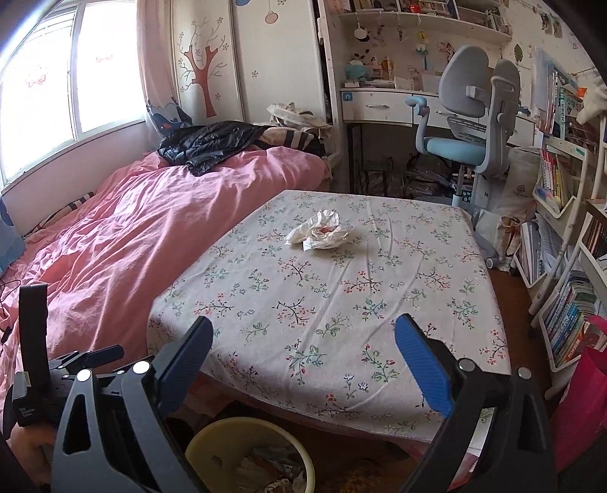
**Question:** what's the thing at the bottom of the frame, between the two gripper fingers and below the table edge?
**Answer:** a yellowish trash bin

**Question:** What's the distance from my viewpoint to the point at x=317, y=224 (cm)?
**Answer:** 40.3 cm.

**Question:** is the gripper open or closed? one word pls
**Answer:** Open

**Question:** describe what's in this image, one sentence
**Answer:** A gripper is held in a cluttered bedroom, facing a table with a floral cloth and a crumpled white item on it, with a pink-covered bed on the left, a desk and chair at the back, and bookshelves on the right.

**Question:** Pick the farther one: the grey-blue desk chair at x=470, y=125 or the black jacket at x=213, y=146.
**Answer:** The black jacket.

